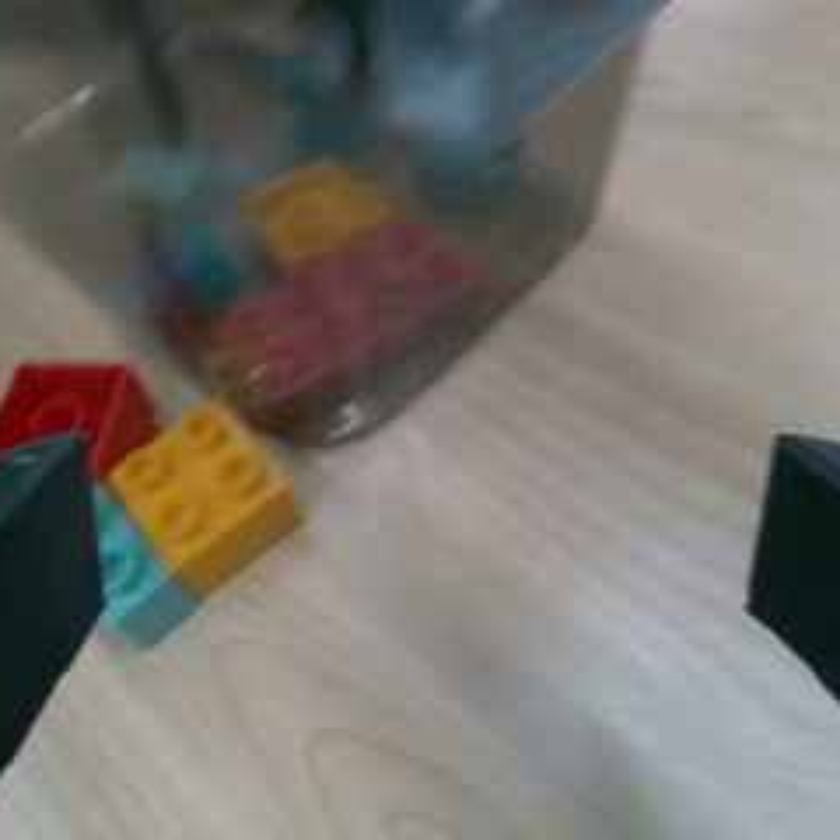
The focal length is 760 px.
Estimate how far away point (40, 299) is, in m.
0.237
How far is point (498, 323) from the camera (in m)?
0.205
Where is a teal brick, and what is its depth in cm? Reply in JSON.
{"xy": [138, 586], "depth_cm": 15.9}
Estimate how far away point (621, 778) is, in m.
0.142
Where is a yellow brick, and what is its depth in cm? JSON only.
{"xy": [204, 488], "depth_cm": 16.7}
